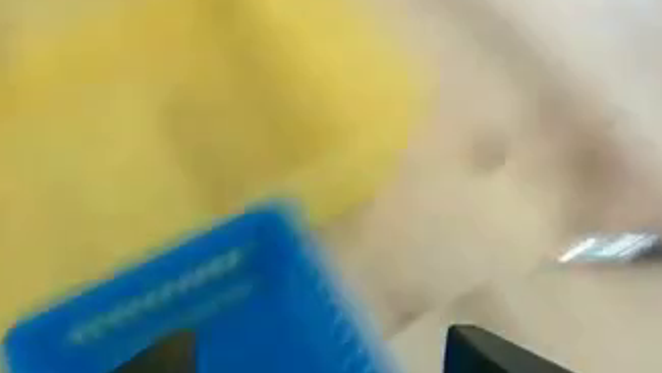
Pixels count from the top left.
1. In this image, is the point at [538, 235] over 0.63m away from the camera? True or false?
false
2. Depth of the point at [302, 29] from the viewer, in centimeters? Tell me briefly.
The point at [302, 29] has a depth from the camera of 35.4cm.
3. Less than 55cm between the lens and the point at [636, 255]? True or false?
true
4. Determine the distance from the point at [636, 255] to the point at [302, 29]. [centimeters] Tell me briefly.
The distance of the point at [636, 255] from the point at [302, 29] is about 19.4cm.
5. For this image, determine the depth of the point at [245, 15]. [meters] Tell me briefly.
The point at [245, 15] appears at a camera distance of 0.358m.
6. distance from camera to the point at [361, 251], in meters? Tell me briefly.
In camera coordinates, the point at [361, 251] has a depth of 0.296m.
